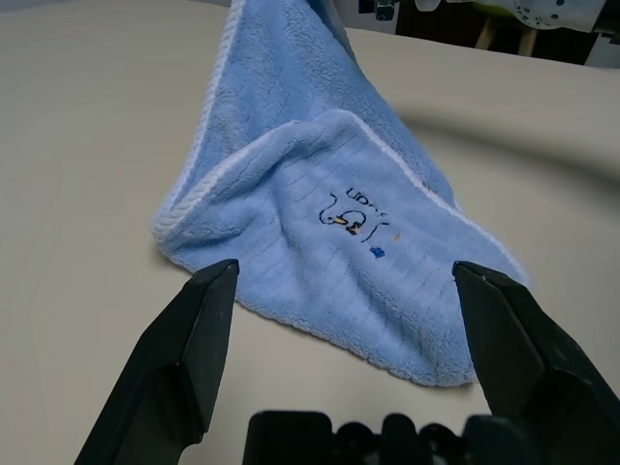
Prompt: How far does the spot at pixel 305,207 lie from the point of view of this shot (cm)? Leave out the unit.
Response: 29.4

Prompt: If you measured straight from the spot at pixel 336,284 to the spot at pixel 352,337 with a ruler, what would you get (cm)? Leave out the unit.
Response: 3.7

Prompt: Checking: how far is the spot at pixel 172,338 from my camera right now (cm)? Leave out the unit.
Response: 7.8

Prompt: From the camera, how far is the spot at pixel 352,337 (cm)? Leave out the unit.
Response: 22.8

